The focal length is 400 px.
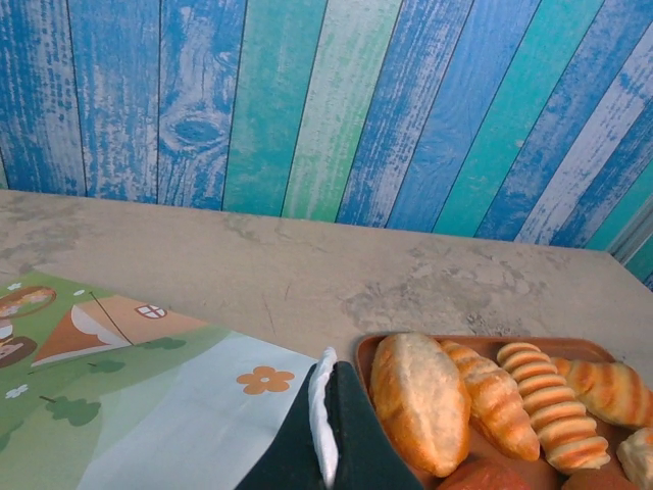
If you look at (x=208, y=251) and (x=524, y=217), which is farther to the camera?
(x=524, y=217)

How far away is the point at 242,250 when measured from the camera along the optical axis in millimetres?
544

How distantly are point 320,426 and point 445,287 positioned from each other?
0.559 meters

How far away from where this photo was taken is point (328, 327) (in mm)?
475

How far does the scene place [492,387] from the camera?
15.77 inches

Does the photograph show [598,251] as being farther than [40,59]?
Yes

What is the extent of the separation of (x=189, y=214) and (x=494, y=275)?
19.30 inches

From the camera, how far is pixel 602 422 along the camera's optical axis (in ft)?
1.503

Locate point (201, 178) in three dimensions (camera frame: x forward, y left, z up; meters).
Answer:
(0.590, 0.188, 0.100)

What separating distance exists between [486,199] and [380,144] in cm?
24.4

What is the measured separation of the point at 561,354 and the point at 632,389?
9.4cm

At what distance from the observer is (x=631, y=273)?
33.44 inches

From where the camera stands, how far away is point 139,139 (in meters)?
0.538

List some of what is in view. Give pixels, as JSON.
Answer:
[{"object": "white paper bag", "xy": [154, 409]}]

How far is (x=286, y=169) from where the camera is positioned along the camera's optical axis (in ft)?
2.002

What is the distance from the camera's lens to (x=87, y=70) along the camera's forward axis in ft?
1.565

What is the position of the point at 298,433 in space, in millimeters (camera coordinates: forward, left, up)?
(63, 5, -30)

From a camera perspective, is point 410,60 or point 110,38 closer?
point 110,38
